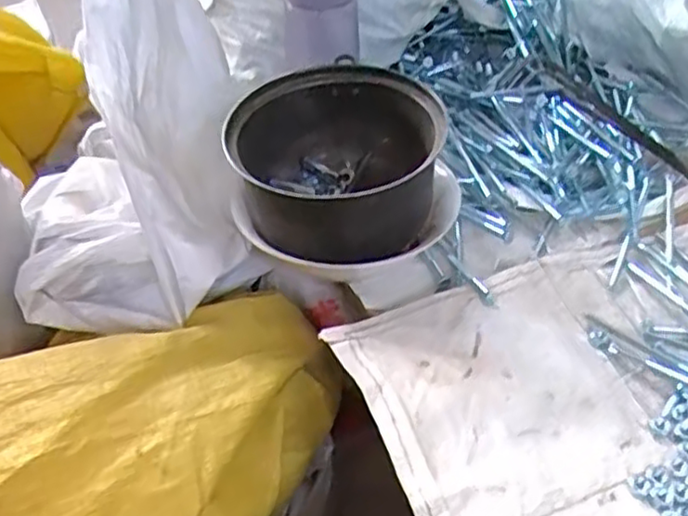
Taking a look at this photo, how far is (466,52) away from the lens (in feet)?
3.286

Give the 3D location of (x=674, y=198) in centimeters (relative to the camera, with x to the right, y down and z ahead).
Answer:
(33.0, -6.0, 69.6)

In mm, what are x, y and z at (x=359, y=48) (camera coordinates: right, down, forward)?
(17, -232, 774)

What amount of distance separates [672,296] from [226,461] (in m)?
0.394

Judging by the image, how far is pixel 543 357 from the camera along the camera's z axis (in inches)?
20.49

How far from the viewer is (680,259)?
61.2cm

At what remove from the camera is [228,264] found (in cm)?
66.0

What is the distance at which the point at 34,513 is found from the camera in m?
0.426

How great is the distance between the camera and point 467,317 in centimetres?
55.9

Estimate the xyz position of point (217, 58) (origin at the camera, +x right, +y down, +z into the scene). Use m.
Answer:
(-0.146, -0.230, 0.805)

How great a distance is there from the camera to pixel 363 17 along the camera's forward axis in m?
0.738

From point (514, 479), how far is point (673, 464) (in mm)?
116

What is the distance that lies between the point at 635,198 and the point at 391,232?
0.929 ft

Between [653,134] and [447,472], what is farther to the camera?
[653,134]

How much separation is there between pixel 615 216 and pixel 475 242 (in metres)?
0.138

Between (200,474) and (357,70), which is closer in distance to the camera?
(200,474)

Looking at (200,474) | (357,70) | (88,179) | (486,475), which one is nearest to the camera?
(486,475)

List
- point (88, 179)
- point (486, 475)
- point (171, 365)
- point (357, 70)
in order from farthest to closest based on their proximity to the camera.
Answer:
point (88, 179) → point (357, 70) → point (171, 365) → point (486, 475)

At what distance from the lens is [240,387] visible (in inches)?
21.66

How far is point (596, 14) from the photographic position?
0.898 metres

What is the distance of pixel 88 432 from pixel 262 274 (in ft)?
0.986

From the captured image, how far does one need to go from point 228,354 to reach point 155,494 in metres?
0.141

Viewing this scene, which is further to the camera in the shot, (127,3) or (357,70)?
(127,3)
